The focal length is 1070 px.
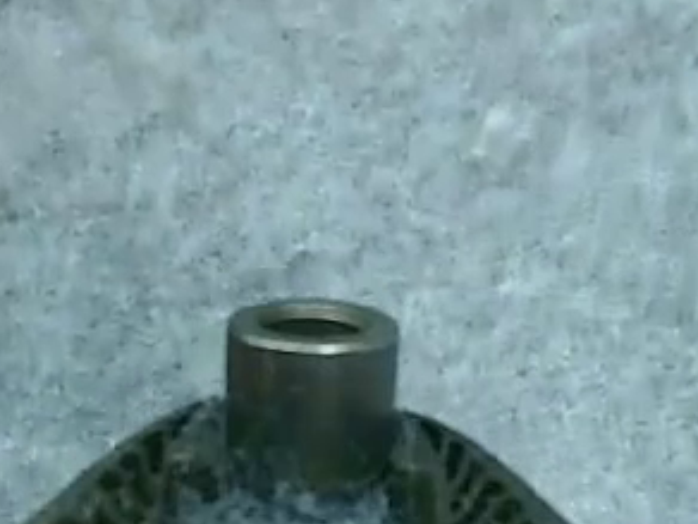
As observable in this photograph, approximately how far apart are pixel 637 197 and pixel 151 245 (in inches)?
3.43

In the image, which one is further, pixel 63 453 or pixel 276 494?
pixel 63 453

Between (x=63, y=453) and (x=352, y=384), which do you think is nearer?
(x=352, y=384)

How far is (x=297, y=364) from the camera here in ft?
0.340

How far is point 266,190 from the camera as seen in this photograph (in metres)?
0.196

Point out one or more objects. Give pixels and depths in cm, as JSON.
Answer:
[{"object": "black sleeve", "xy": [311, 362], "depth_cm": 10.3}]

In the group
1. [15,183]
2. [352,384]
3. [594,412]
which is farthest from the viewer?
[15,183]

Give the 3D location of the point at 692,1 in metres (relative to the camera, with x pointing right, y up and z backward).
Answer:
(0.061, 0.046, -0.189)

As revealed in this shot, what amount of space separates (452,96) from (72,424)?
0.090 m

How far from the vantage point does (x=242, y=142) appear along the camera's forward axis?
0.650 feet

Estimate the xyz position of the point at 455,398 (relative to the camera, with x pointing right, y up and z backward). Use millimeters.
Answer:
(18, -23, -185)

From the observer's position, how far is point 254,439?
0.353 feet

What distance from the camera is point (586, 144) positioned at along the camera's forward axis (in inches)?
7.40

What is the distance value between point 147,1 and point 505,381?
98 millimetres

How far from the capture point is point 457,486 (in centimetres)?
11.1

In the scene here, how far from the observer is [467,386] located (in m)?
0.185

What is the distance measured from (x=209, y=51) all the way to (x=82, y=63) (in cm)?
2.5

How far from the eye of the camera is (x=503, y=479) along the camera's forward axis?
11.1cm
